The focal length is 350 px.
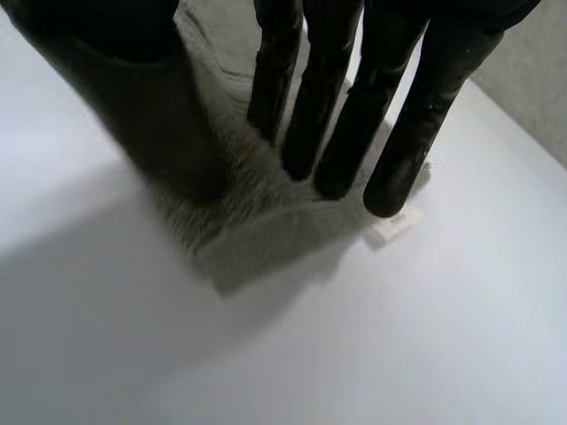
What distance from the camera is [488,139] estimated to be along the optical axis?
45.1 cm

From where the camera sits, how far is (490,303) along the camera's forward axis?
0.26 metres

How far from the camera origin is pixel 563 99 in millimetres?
512

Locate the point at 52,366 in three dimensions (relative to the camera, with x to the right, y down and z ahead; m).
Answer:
(-0.090, 0.062, 0.136)

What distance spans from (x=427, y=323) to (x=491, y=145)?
1.059ft

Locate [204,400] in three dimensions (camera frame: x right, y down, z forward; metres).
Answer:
(-0.033, 0.083, 0.151)

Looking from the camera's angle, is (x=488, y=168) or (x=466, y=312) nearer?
(x=466, y=312)

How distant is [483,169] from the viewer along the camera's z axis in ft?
1.28

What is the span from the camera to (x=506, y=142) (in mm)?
477

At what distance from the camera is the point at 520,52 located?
20.48 inches

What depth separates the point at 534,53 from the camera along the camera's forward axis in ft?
1.68

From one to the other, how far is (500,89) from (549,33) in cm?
9.0

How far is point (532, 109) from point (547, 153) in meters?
0.07

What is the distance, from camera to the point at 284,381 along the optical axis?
0.17m

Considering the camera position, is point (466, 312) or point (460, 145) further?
point (460, 145)

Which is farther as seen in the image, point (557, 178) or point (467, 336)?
point (557, 178)

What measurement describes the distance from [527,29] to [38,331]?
2.181ft
